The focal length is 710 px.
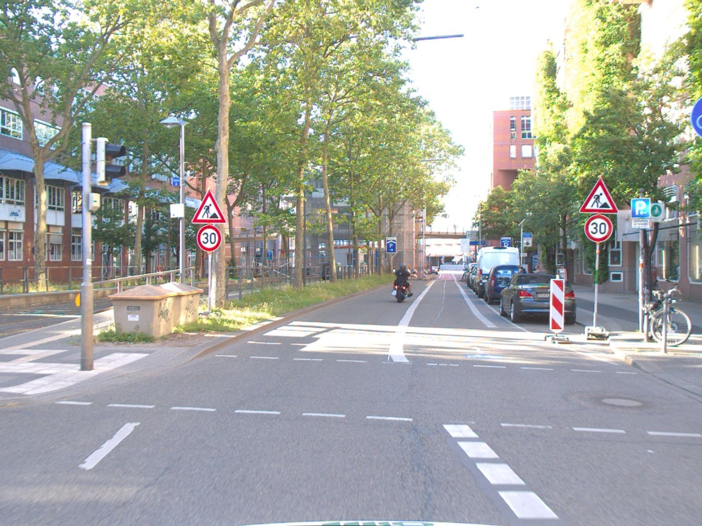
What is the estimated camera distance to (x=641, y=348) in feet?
43.4

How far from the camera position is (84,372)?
958 centimetres

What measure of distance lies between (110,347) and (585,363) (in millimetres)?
8041

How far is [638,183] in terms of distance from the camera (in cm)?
2578

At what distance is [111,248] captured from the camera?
5944cm

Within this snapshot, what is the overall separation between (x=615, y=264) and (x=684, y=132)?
14.0m

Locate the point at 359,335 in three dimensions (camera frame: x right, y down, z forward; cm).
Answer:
(19, 152, 1564)

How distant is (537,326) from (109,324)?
10.8 metres

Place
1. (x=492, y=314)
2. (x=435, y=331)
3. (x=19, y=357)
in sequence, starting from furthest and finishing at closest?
(x=492, y=314)
(x=435, y=331)
(x=19, y=357)

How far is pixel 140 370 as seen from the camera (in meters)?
9.90

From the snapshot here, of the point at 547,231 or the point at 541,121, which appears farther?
the point at 541,121

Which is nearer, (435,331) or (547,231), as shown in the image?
(435,331)

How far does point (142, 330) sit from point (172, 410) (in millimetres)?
5941

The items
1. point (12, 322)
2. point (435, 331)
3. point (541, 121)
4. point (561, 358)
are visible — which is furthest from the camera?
point (541, 121)

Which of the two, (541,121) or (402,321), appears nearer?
(402,321)

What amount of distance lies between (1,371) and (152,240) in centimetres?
6907

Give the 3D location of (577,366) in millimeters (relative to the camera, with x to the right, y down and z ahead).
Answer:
(3610, 1571, 11376)

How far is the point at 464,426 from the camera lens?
6.92m

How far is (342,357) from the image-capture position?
11.7m

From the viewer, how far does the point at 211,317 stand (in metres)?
15.9

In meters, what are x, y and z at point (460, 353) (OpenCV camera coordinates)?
(1.96, 1.55, 12.73)

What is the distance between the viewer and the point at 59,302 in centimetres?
2767

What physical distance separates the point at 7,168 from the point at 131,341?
4241 centimetres
